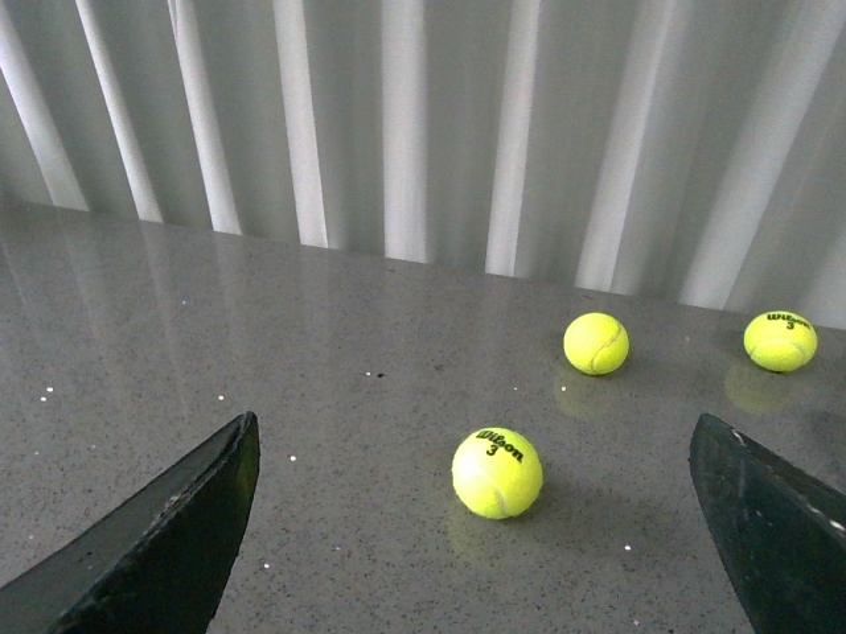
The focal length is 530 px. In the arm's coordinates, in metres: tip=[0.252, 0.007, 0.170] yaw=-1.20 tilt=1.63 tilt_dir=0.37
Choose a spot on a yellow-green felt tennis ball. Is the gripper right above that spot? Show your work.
Yellow-green felt tennis ball: pixel (496, 472)
Where the gripper would land: below the picture
Offset right in the picture: about 0.049 m
Offset up in the picture: about 0.208 m
Picture right, in the arm's axes = (cos(yaw), sin(yaw)) = (cos(-1.20), sin(-1.20)) = (0.362, -0.932)
Picture up, in the arm's axes = (-sin(yaw), cos(yaw)) = (0.932, 0.362)
Move = offset right * picture right + offset up * picture up = 0.049 * (0.362, -0.932) + 0.208 * (0.932, 0.362) = (0.212, 0.030) m
New position = tip + move = (0.252, 0.007) + (0.212, 0.030) = (0.464, 0.037) m
Length of the move = sqrt(0.212^2 + 0.030^2) = 0.214 m
Lined up (within 0.02 m)? 0.214 >= 0.02, so no
